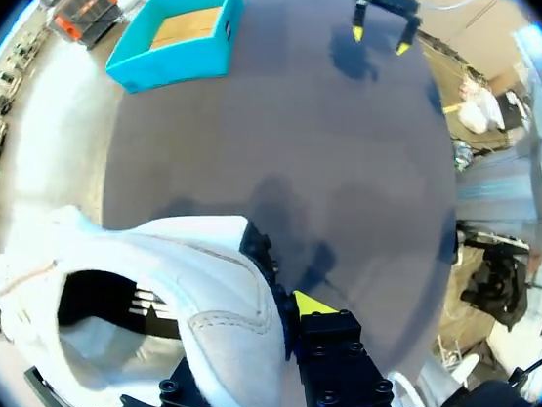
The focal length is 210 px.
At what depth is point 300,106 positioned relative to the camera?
1.397ft

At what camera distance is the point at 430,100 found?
426mm

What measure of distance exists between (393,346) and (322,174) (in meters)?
0.51

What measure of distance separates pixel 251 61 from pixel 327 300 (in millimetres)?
597

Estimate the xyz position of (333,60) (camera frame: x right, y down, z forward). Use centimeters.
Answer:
(16.1, -38.3, 43.3)

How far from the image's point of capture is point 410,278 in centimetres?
40.3

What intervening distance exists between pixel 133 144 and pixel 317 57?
0.53 m

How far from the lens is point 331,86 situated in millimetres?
428

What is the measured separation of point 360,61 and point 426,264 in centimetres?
57.3

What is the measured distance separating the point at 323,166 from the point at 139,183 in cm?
42.7

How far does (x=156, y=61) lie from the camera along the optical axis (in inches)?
12.98

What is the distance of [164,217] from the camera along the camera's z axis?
0.42m

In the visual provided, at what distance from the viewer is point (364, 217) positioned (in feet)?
1.35

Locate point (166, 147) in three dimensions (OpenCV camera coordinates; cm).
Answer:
(-24.3, -13.1, 42.5)

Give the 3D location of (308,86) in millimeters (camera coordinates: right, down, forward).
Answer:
(85, -279, 428)

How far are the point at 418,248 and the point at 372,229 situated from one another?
5.93 inches

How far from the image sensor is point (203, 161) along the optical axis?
1.384ft

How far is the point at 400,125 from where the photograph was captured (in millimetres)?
422
